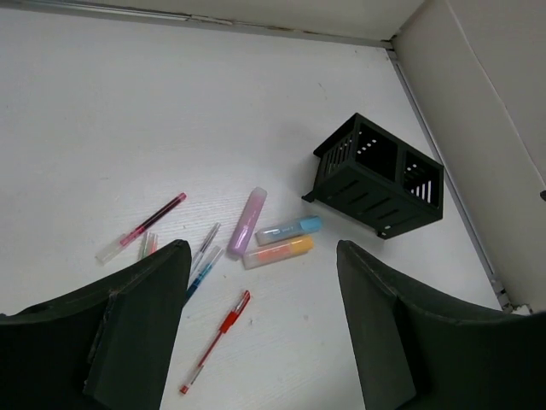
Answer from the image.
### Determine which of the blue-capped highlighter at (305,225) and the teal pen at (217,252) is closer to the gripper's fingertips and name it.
teal pen

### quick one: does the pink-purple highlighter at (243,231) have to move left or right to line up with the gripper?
right

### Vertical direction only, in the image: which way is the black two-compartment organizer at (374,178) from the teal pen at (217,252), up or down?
up

